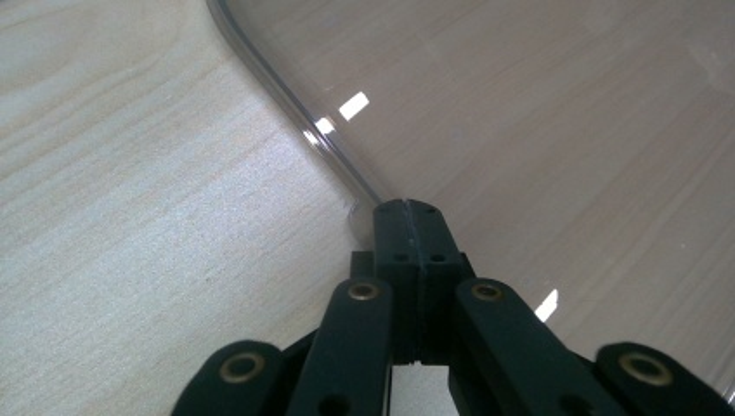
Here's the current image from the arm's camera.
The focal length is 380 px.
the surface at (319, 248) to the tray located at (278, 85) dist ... 53 mm
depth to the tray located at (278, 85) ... 119 mm
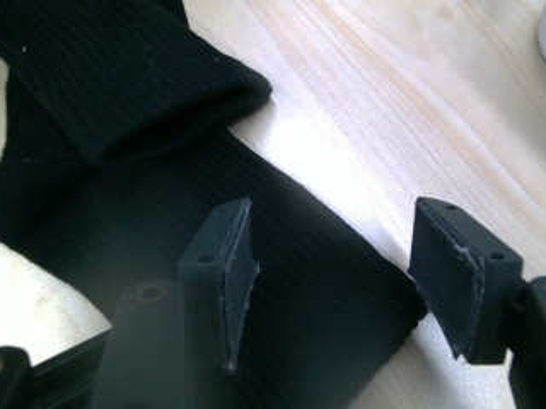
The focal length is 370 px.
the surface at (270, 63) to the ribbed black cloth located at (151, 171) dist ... 68 mm
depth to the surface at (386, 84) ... 145 mm
